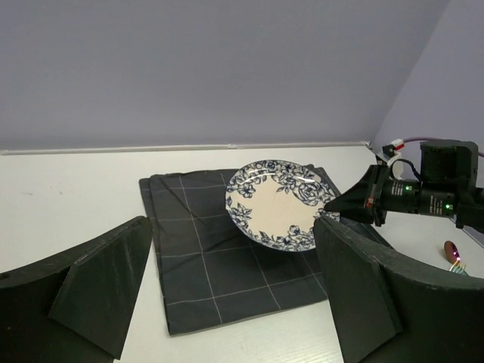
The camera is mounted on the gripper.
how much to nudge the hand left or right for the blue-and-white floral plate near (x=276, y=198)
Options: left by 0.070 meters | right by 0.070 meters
right by 0.070 meters
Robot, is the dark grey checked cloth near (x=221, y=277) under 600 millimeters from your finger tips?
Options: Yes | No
Yes
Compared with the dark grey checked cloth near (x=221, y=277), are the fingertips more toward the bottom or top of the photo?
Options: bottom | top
top
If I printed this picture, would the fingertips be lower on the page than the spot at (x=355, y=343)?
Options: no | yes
no
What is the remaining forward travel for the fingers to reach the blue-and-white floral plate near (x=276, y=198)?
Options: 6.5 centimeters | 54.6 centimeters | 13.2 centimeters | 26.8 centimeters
26.8 centimeters
